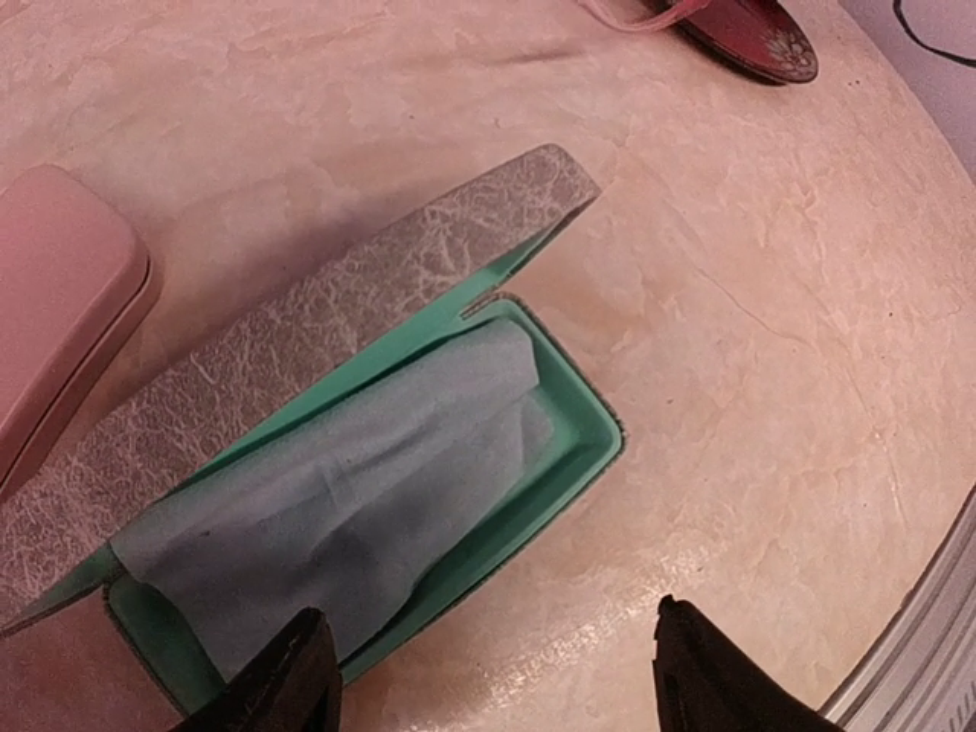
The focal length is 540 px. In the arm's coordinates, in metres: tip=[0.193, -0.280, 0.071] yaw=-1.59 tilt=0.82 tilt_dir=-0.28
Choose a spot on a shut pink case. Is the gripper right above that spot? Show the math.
Shut pink case: at (54, 292)
Where the gripper would land: (443, 605)
Gap right in the image ≈ -0.123 m
Gap up in the image ≈ 0.080 m
Image right, in the arm's axes = (cos(yaw), sin(yaw)) = (cos(-1.59), sin(-1.59)) = (-0.019, -1.000)
Image up, in the arm's axes = (-sin(yaw), cos(yaw)) = (1.000, -0.019)
Move = gap right × image right + gap up × image up = -0.123 × (-0.019, -1.000) + 0.080 × (1.000, -0.019) = (0.082, 0.121) m
New position = tip + move = (0.193, -0.280) + (0.082, 0.121) = (0.275, -0.159) m
Length of the move = √(0.082² + 0.121²) = 0.146 m
Lined up (within 0.02 m)? 0.146 ≥ 0.02, so no
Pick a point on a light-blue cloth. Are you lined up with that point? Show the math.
Light-blue cloth: at (337, 511)
Where the gripper would land: (443, 605)
Gap right in the image ≈ -0.031 m
Gap up in the image ≈ 0.026 m
Image right, in the arm's axes = (cos(yaw), sin(yaw)) = (cos(-1.59), sin(-1.59)) = (-0.019, -1.000)
Image up, in the arm's axes = (-sin(yaw), cos(yaw)) = (1.000, -0.019)
Move = gap right × image right + gap up × image up = -0.031 × (-0.019, -1.000) + 0.026 × (1.000, -0.019) = (0.027, 0.031) m
New position = tip + move = (0.193, -0.280) + (0.027, 0.031) = (0.220, -0.249) m
Length of the move = √(0.027² + 0.031²) = 0.041 m
Lined up (within 0.02 m)? 0.041 ≥ 0.02, so no
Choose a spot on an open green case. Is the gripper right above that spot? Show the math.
Open green case: at (587, 459)
Where the gripper would land: (443, 605)
Gap right in the image ≈ 0.046 m
Gap up in the image ≈ 0.044 m
Image right, in the arm's axes = (cos(yaw), sin(yaw)) = (cos(-1.59), sin(-1.59)) = (-0.019, -1.000)
Image up, in the arm's axes = (-sin(yaw), cos(yaw)) = (1.000, -0.019)
Move = gap right × image right + gap up × image up = 0.046 × (-0.019, -1.000) + 0.044 × (1.000, -0.019) = (0.043, -0.047) m
New position = tip + move = (0.193, -0.280) + (0.043, -0.047) = (0.236, -0.327) m
Length of the move = √(0.043² + (-0.047)²) = 0.064 m
Lined up (within 0.02 m)? 0.064 ≥ 0.02, so no
